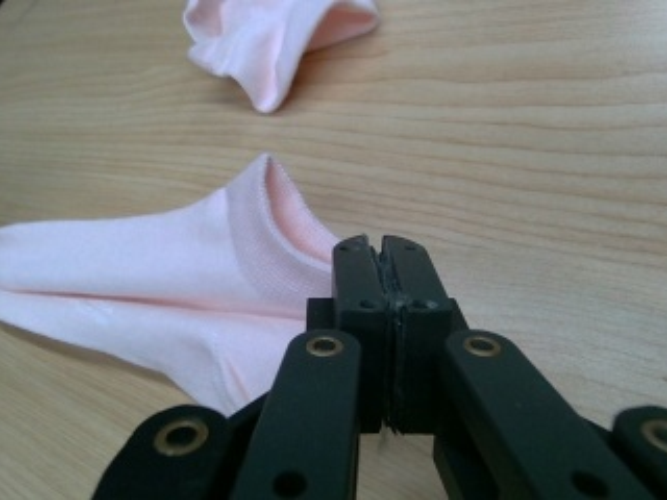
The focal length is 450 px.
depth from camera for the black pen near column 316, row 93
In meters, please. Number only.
no black pen in view
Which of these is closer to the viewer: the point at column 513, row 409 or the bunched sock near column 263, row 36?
point at column 513, row 409
